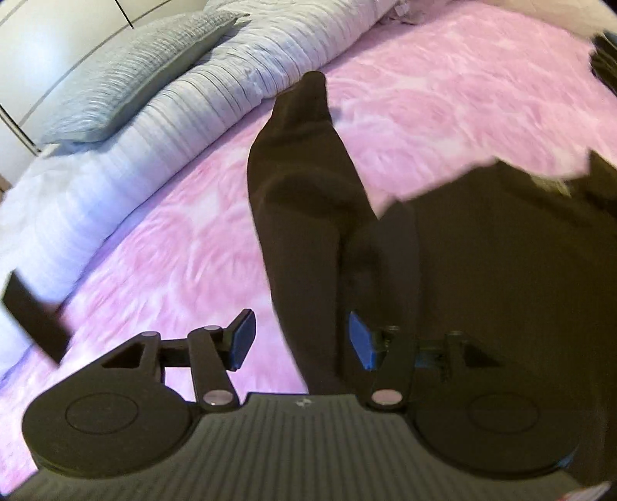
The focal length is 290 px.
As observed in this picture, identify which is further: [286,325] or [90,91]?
[90,91]

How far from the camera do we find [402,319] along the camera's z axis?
185 mm

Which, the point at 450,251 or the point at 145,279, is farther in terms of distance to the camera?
the point at 145,279

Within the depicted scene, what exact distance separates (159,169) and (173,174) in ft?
0.087

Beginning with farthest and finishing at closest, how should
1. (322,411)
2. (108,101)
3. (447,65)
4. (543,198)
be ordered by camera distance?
1. (447,65)
2. (108,101)
3. (543,198)
4. (322,411)

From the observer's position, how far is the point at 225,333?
9.6 cm

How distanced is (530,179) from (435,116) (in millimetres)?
134

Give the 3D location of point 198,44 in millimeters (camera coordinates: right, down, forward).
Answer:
(-154, -297, 324)

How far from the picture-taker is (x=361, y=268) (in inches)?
8.43

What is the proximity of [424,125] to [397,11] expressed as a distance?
14.45 inches

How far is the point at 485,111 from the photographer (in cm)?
26.6

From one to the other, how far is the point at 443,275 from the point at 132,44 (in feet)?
1.639

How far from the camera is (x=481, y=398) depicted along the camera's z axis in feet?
0.161

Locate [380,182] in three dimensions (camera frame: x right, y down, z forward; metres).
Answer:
(0.072, -0.058, 0.253)

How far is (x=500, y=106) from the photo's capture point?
265mm

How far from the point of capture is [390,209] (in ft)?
0.758

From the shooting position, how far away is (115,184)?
11.32 inches

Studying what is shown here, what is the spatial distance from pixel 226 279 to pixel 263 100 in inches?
10.98

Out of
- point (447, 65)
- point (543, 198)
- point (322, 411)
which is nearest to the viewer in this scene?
point (322, 411)

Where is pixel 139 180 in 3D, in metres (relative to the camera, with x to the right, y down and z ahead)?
(-0.202, -0.080, 0.305)

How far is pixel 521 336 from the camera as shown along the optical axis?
5.80 inches

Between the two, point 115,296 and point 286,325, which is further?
point 115,296

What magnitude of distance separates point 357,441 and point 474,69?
0.482m
